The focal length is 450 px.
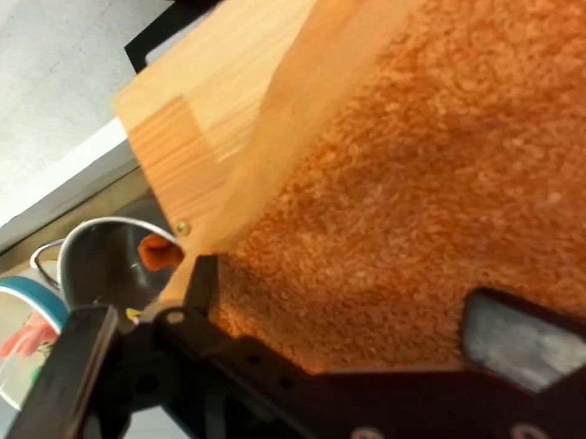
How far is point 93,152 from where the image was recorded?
0.22m

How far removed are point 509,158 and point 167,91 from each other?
12.0 centimetres

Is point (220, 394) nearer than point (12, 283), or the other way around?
point (220, 394)

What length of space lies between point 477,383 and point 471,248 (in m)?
0.04

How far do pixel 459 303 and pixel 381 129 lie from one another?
2.12 inches

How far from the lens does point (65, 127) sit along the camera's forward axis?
1037 mm

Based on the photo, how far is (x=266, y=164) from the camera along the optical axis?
5.12 inches

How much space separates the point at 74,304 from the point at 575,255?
28.1 cm

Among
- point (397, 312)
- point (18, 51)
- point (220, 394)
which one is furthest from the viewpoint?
point (18, 51)

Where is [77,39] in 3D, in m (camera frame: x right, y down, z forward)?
(-0.462, -0.386, 0.937)

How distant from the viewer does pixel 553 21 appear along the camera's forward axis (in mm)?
106

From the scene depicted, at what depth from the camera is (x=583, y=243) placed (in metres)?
0.12

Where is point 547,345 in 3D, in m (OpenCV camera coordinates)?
(0.060, 0.030, 0.110)

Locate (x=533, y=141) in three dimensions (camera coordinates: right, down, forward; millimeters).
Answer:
(59, -19, 114)

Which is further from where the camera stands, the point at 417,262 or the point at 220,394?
the point at 417,262

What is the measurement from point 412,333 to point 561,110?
2.73 inches

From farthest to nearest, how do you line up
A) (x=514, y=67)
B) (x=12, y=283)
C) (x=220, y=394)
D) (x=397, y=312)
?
1. (x=12, y=283)
2. (x=397, y=312)
3. (x=514, y=67)
4. (x=220, y=394)

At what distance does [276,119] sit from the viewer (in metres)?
0.12

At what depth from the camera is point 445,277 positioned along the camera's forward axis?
0.13 meters

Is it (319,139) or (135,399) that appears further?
(319,139)

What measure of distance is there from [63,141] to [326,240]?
1102 millimetres

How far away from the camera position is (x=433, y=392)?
0.289 ft

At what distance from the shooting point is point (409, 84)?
11.7cm
